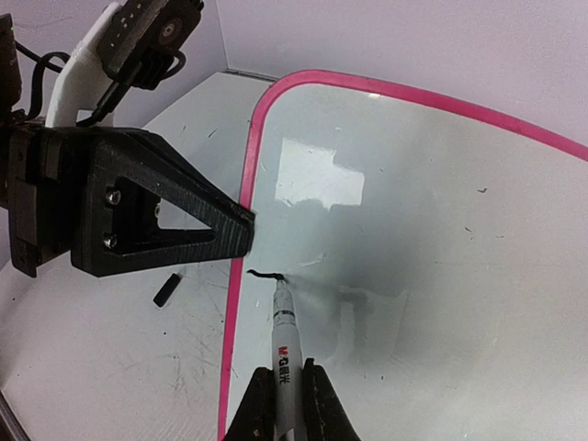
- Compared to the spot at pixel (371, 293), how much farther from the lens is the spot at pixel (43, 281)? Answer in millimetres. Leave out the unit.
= 227
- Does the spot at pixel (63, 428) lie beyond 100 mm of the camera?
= Yes
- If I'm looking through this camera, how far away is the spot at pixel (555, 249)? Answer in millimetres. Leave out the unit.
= 104
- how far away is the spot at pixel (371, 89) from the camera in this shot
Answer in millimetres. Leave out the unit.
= 106
